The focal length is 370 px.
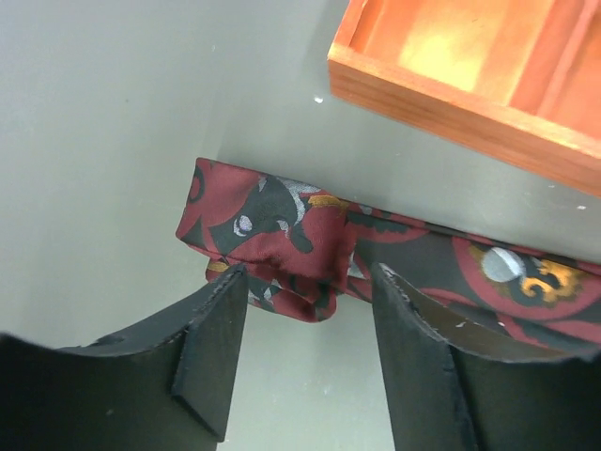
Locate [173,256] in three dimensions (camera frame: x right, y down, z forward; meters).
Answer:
(-0.076, 0.017, 0.211)

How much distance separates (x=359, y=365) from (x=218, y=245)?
0.338 ft

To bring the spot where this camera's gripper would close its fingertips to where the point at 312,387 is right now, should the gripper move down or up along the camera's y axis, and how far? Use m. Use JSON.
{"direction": "down", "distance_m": 0.070}

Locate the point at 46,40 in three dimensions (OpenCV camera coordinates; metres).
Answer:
(-0.158, -0.113, 0.221)

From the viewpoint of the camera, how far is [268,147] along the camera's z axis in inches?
8.07

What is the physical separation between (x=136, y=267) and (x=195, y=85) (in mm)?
111

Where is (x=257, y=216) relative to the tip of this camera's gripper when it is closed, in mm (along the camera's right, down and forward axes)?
(-20, -23, 2)

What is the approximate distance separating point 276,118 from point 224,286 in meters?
0.12

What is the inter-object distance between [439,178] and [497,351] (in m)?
0.14

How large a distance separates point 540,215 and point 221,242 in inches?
6.35

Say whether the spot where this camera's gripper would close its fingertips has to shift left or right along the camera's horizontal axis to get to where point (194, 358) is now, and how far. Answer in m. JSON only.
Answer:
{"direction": "left", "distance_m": 0.026}

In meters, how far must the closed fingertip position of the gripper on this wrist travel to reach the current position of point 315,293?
0.01

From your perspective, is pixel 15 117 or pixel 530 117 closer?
pixel 530 117

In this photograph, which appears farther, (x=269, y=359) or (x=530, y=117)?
(x=269, y=359)

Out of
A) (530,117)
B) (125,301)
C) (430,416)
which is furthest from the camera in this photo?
(125,301)

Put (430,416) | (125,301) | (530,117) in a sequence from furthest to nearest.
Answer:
(125,301) > (530,117) > (430,416)

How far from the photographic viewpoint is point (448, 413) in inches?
2.58

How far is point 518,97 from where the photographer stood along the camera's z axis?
18.6 centimetres

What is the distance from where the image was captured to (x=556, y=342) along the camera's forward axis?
179 millimetres

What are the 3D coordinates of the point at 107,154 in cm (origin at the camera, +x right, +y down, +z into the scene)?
(-11.8, -4.3, 21.6)

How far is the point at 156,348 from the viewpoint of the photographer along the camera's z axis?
67 mm

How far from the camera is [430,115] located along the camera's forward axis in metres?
0.17

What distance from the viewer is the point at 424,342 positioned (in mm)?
78

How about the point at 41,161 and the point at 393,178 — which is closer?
the point at 393,178

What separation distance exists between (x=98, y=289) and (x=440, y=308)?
0.20 meters

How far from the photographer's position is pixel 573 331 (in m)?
0.18

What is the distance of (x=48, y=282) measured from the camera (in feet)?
0.72
